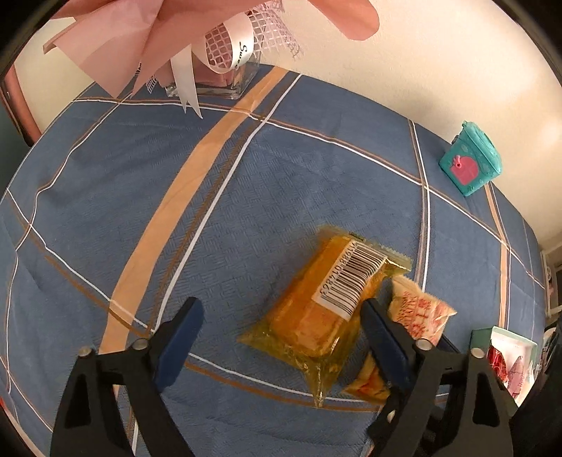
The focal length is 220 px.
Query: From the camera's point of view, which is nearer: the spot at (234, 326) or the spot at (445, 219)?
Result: The spot at (234, 326)
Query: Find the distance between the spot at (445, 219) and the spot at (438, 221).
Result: 1.8 cm
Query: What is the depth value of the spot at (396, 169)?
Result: 20.8 cm
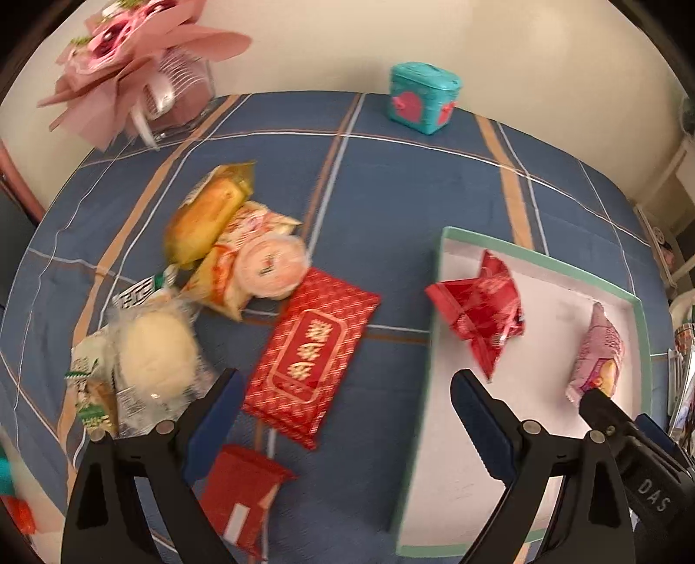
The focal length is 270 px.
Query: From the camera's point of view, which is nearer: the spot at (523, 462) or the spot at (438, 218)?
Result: The spot at (523, 462)
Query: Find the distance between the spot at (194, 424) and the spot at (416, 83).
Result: 36.1 cm
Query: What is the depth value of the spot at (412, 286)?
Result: 20.0 cm
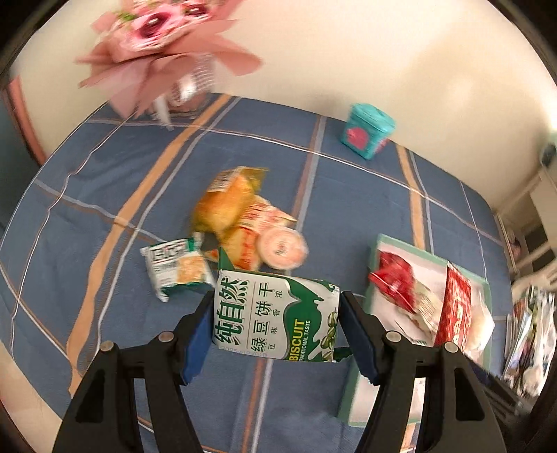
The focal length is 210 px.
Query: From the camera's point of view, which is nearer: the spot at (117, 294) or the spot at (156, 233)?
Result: The spot at (117, 294)
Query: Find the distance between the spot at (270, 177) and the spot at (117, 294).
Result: 25.8 cm
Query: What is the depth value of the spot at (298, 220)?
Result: 27.4 cm
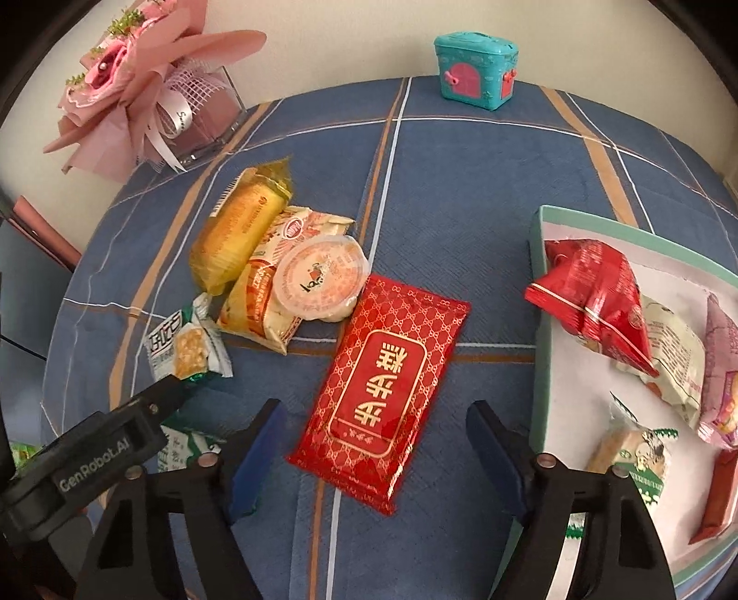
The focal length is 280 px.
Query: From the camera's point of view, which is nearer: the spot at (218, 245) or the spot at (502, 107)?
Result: The spot at (218, 245)
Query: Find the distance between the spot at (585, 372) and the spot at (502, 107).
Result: 28.7 cm
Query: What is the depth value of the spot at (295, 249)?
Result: 14.4 cm
